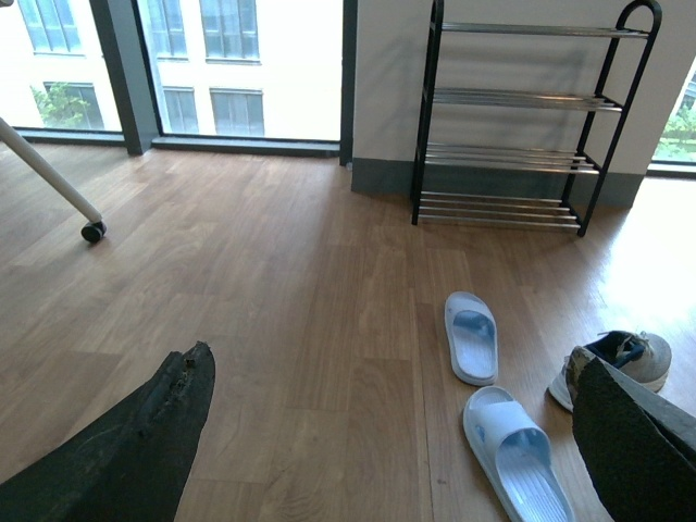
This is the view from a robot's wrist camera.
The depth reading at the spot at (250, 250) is 1151 mm.
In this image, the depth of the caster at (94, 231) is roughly 1217 mm.
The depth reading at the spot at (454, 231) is 1218 mm.
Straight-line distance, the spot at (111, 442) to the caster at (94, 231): 1340 mm.
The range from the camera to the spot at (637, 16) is 1093 mm.
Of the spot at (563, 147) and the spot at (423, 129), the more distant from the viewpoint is the spot at (563, 147).
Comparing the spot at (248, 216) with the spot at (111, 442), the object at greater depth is the spot at (248, 216).
